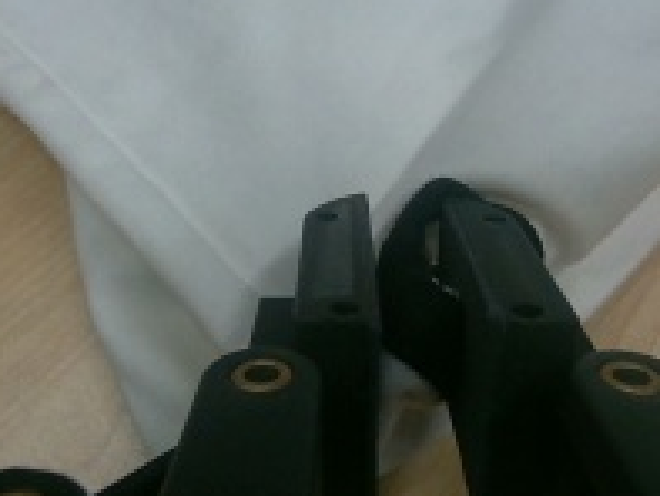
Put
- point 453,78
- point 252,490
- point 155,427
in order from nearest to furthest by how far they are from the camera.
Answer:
point 252,490 < point 155,427 < point 453,78

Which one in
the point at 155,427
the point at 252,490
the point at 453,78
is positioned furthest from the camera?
the point at 453,78

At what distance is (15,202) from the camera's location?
0.147m

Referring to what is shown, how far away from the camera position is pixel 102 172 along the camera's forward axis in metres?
0.112

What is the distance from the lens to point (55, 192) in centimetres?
14.7

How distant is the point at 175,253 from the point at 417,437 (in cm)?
4.2

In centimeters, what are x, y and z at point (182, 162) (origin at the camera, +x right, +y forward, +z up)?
(-2.3, 11.5, 1.4)

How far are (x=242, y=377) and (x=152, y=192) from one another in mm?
50

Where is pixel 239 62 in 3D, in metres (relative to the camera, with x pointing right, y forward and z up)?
(-0.015, 0.122, 0.032)

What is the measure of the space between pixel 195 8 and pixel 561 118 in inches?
2.66

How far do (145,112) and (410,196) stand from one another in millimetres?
46

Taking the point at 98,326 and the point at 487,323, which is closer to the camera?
the point at 487,323

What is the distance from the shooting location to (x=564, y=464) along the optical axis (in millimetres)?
71

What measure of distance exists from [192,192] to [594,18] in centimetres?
6.8

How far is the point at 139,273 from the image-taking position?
0.372ft

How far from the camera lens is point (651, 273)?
12.2 cm

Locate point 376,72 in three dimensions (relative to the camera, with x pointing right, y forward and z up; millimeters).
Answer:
(8, 124, 30)

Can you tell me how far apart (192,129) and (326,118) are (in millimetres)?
22

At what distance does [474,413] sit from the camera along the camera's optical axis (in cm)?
7.8

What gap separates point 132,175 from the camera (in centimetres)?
11.2

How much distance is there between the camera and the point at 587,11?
0.113 metres

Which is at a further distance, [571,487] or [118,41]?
[118,41]

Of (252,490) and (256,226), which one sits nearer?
(252,490)
